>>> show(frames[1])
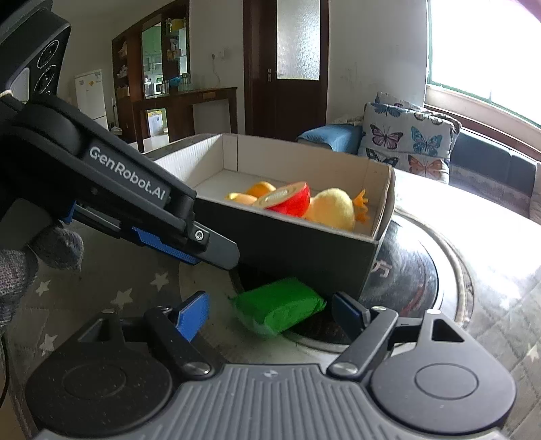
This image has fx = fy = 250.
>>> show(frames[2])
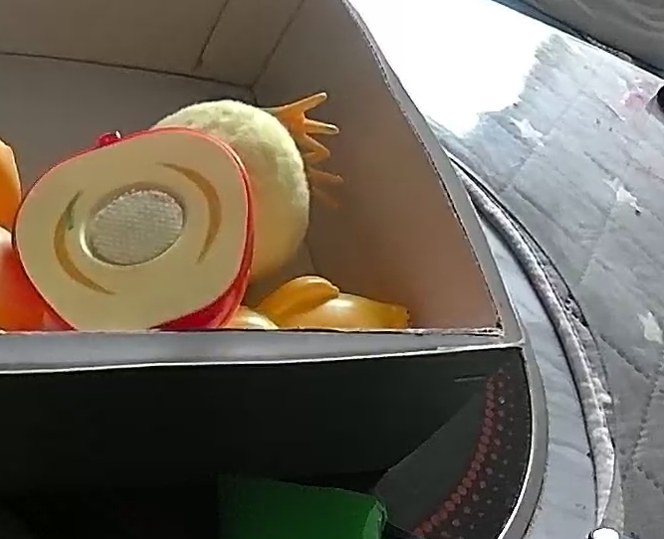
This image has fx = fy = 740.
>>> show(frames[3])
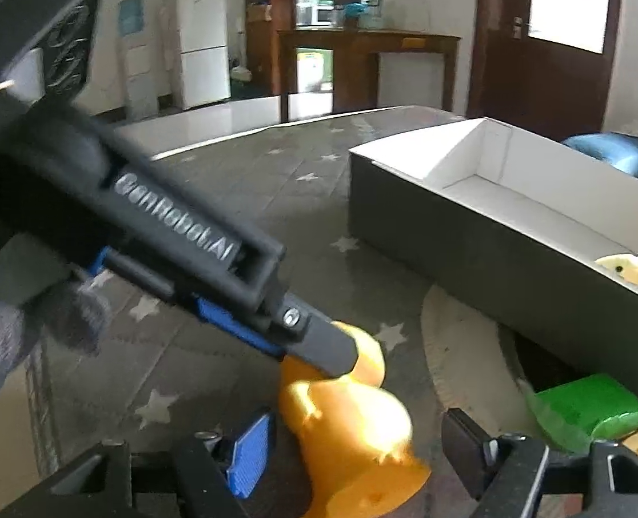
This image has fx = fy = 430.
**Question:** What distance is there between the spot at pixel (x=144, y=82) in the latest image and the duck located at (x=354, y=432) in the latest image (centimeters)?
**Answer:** It's about 448.8cm.

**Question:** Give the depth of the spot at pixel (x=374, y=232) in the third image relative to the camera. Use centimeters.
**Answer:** Maybe 30.3cm.

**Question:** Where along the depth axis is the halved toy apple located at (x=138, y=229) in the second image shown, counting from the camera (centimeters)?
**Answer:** I'd estimate 14.7cm.

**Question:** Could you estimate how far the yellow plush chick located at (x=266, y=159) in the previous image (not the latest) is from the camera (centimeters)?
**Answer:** I'd say 19.5cm.

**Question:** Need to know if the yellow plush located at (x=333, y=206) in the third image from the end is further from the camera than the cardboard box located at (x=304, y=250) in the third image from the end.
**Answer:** Yes

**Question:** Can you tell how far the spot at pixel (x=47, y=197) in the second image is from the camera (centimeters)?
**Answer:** 14.3cm from the camera.

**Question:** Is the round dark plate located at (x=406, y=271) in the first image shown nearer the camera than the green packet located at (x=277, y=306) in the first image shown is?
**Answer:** No

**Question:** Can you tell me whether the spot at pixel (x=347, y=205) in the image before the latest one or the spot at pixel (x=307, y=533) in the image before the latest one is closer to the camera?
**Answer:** The nearer one is the spot at pixel (x=307, y=533) in the image before the latest one.

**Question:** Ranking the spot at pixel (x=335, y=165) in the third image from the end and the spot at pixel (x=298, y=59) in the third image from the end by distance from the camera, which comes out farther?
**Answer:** The spot at pixel (x=298, y=59) in the third image from the end, I'd say.

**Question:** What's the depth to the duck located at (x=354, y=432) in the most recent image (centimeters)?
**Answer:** Roughly 12.2cm from the viewpoint.

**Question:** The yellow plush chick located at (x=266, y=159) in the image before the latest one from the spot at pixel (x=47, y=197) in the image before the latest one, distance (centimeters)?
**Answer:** roughly 6.7cm

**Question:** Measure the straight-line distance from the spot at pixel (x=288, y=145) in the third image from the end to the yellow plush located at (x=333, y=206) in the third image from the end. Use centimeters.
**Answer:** Looks like 15.5cm.

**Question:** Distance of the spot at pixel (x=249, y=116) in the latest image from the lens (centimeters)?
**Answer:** The spot at pixel (x=249, y=116) in the latest image sits about 363.7cm away.

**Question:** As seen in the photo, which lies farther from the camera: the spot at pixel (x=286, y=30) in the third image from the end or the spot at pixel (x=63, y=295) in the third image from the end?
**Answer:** The spot at pixel (x=286, y=30) in the third image from the end is further away.

